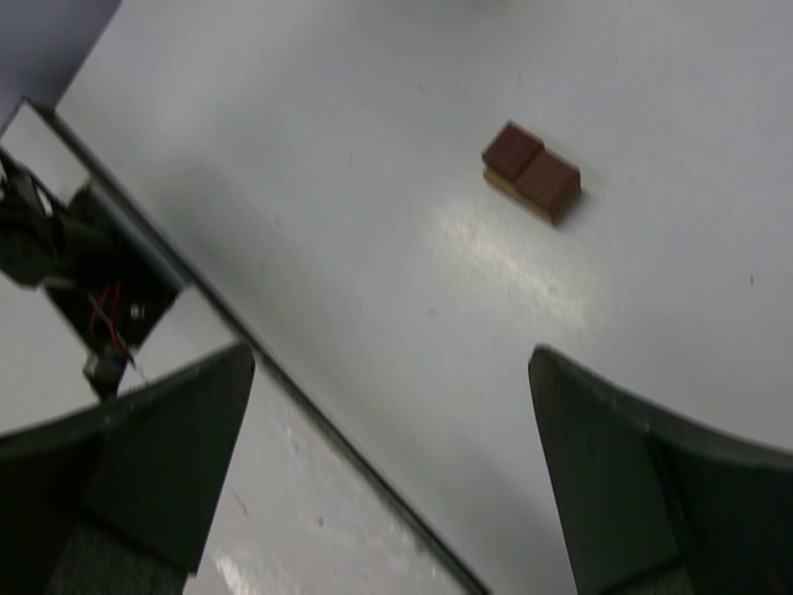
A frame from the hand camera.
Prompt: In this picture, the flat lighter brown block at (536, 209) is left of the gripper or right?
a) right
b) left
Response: a

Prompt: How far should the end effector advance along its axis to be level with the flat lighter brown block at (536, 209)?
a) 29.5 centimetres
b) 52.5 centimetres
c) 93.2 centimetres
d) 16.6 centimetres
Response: d

